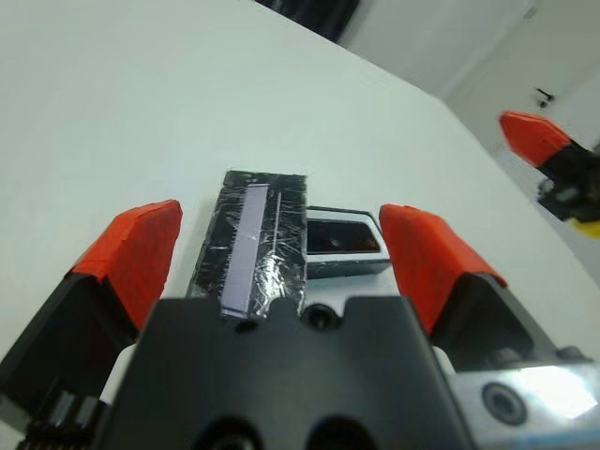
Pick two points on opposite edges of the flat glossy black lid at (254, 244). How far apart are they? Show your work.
Real span: about 5.4 cm
Opposite edges: (204, 241), (304, 248)
Span in pixels = sqrt((304 - 204)^2 + (248 - 241)^2) = 100 px
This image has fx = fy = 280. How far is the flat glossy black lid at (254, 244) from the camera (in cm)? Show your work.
Depth = focal length * real span / span in pixels = 280 * 5.4 / 100 = 15.1 cm
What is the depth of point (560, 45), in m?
2.012
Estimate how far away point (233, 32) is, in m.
0.416
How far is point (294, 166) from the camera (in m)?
0.291
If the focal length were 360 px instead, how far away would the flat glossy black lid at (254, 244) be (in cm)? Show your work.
Depth = focal length * real span / span in pixels = 360 * 5.4 / 100 = 19.4 cm
